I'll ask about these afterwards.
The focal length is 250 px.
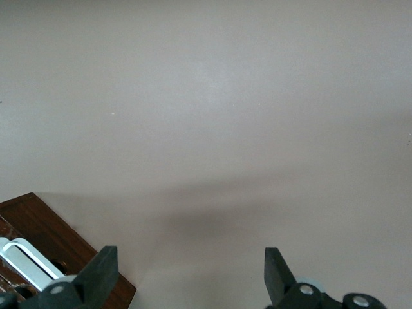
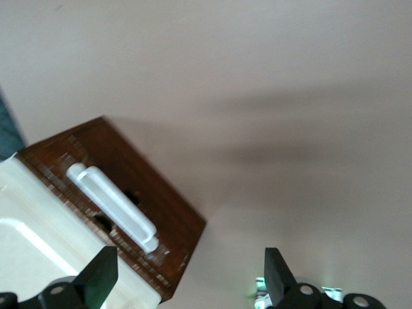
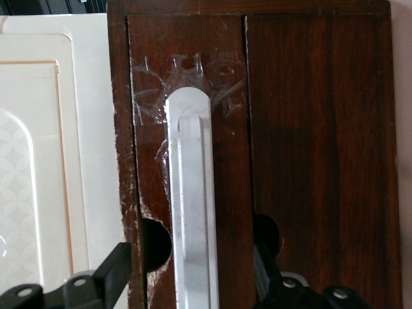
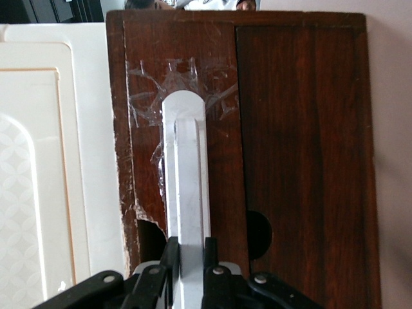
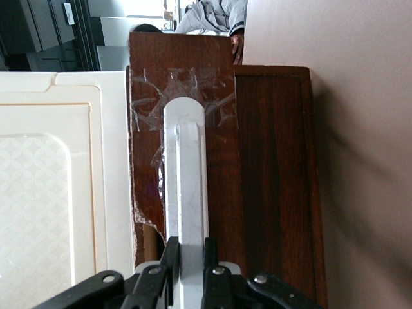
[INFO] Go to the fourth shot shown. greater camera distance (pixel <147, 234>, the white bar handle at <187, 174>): pixel <147, 234>
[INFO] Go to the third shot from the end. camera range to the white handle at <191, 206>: 6.3 in
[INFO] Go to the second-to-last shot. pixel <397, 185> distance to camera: 7.5 in
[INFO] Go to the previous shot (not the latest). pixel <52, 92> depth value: 7.4 in
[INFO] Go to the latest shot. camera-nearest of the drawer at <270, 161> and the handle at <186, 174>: the handle
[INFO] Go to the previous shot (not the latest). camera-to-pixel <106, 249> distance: 7.7 in
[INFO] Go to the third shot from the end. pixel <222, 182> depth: 7.1 in
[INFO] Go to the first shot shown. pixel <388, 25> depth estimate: 20.6 in
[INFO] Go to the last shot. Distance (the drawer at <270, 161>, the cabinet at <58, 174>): 9.0 in
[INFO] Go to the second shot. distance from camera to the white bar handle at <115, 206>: 17.2 in
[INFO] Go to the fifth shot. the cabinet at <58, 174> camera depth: 10.3 in
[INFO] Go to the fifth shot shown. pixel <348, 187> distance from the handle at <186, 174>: 6.9 in
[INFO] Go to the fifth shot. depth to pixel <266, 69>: 11.3 in
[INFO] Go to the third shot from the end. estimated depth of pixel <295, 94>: 7.2 in
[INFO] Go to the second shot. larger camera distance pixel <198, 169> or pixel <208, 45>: pixel <198, 169>
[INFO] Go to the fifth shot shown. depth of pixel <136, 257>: 10.0 in
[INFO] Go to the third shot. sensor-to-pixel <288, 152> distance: 7.3 in
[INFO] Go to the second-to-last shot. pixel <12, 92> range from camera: 7.3 in
